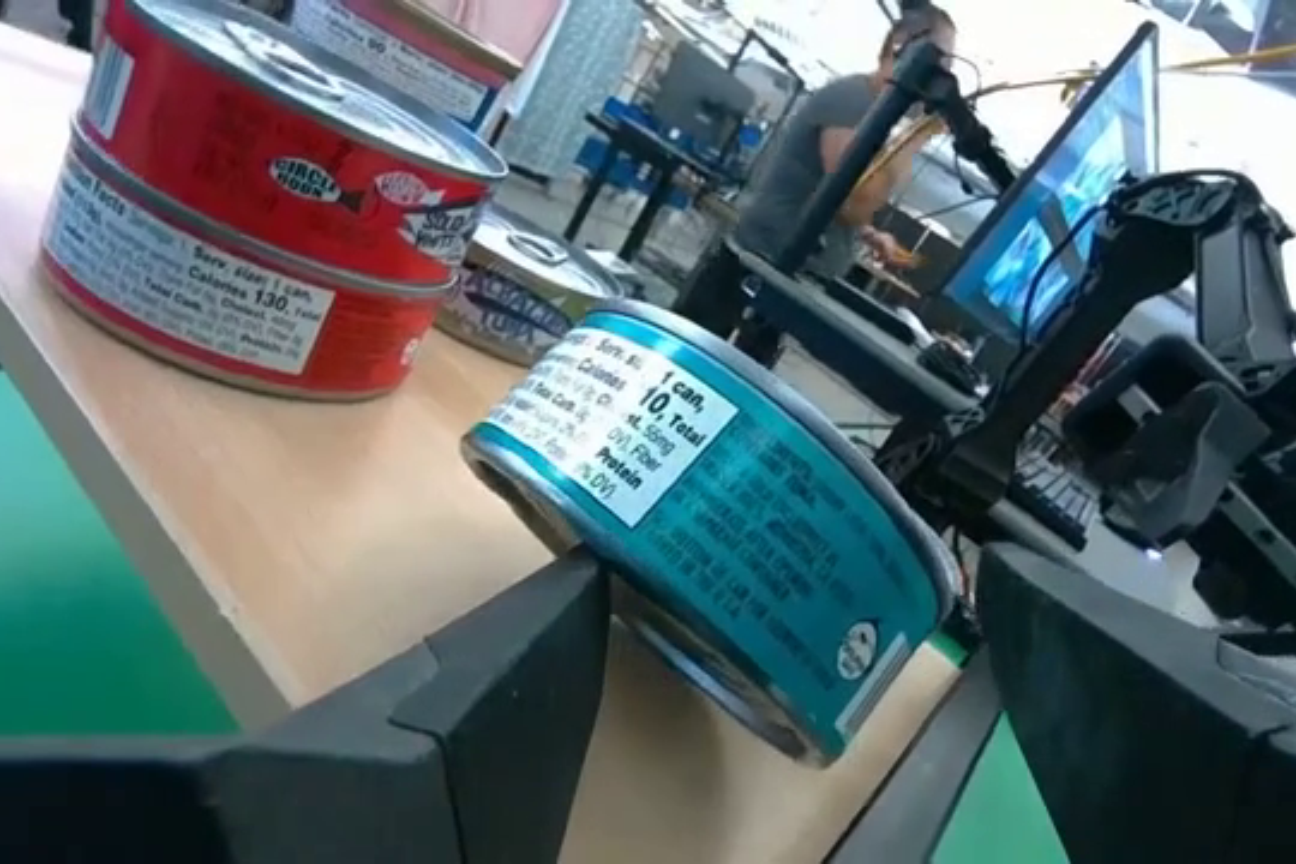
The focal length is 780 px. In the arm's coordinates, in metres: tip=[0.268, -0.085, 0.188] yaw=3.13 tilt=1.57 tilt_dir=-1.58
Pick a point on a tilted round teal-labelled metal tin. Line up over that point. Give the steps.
Tilted round teal-labelled metal tin: at (718, 519)
Where the gripper would land: (798, 574)
Offset right in the image ≈ -0.015 m
Offset up in the image ≈ -0.006 m (as if seen from straight overhead; perspective puts the point's pixel above the landing spot)
Image right, in the arm's axes = (cos(yaw), sin(yaw)) = (cos(3.13), sin(3.13)) = (-1.000, 0.012)
Image up, in the arm's axes = (-sin(yaw), cos(yaw)) = (-0.012, -1.000)
Move = offset right × image right + offset up × image up = -0.015 × (-1.000, 0.012) + (-0.006) × (-0.012, -1.000) = (0.015, 0.006) m
New position = tip + move = (0.268, -0.085) + (0.015, 0.006) = (0.283, -0.079) m
Distance to move = √(0.015² + 0.006²) = 0.016 m
Lined up to begin with (within 0.02 m)? 0.016 < 0.02, so yes
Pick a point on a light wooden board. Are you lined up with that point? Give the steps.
Light wooden board: at (147, 502)
Where the gripper would land: (798, 574)
Offset right in the image ≈ -0.089 m
Offset up in the image ≈ 0.021 m
Image right, in the arm's axes = (cos(yaw), sin(yaw)) = (cos(3.13), sin(3.13)) = (-1.000, 0.012)
Image up, in the arm's axes = (-sin(yaw), cos(yaw)) = (-0.012, -1.000)
Move = offset right × image right + offset up × image up = -0.089 × (-1.000, 0.012) + 0.021 × (-0.012, -1.000) = (0.089, -0.022) m
New position = tip + move = (0.268, -0.085) + (0.089, -0.022) = (0.357, -0.107) m
Distance to move = √(0.089² + (-0.022)²) = 0.092 m
Lined up (within 0.02 m)? 0.092 ≥ 0.02, so no
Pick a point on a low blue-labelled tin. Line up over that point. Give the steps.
Low blue-labelled tin: at (529, 284)
Where the gripper would land: (798, 574)
Offset right in the image ≈ -0.072 m
Offset up in the image ≈ 0.166 m
Image right, in the arm's axes = (cos(yaw), sin(yaw)) = (cos(3.13), sin(3.13)) = (-1.000, 0.012)
Image up, in the arm's axes = (-sin(yaw), cos(yaw)) = (-0.012, -1.000)
Move = offset right × image right + offset up × image up = -0.072 × (-1.000, 0.012) + 0.166 × (-0.012, -1.000) = (0.070, -0.167) m
New position = tip + move = (0.268, -0.085) + (0.070, -0.167) = (0.338, -0.252) m
Distance to move = √(0.070² + (-0.167)²) = 0.181 m
Lined up to begin with (within 0.02 m)? 0.181 ≥ 0.02, so no
